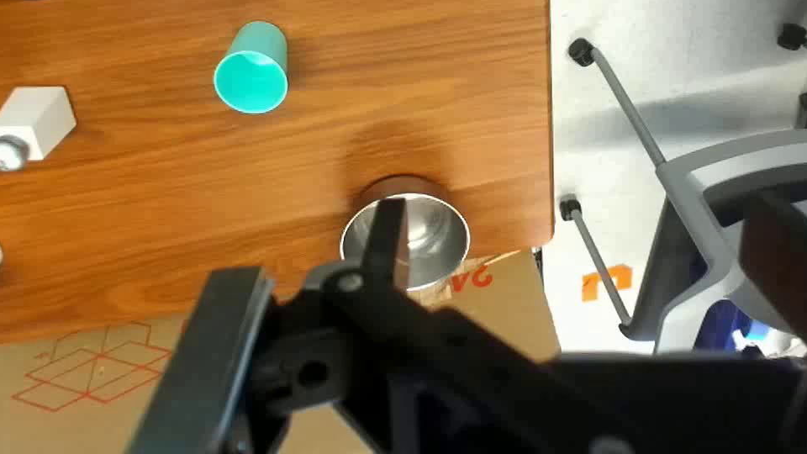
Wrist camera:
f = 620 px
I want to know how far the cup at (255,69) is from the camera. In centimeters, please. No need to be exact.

42 centimeters

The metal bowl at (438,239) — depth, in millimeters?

606 millimeters

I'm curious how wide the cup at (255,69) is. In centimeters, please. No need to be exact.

5 centimeters

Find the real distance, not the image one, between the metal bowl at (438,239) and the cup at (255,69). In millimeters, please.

260 millimeters

